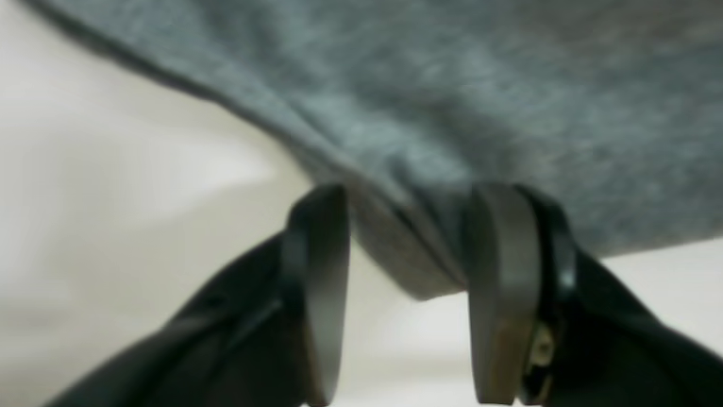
Can you tell how far pixel (718, 40) is from the camera? Roughly is fine.
Answer:
92 mm
What's farther from the viewpoint: the T-shirt seen at (563, 46) or pixel (66, 341)?
Answer:
pixel (66, 341)
i need the depth for pixel (462, 46)
Roughly is fine.
Answer:
114 mm
Q: distance between pixel (718, 40) and the T-shirt seen at (563, 46)? Roughly is fine.
Answer:
29 mm
Please tell me whether pixel (429, 78) or pixel (2, 102) is farther from the camera.
Answer:
pixel (2, 102)
Looking at this photo, what's the depth of pixel (454, 395)? Roughly is fine.
Answer:
176 mm
Depth reading at pixel (623, 83)? Roughly is fine.
Answer:
103 mm
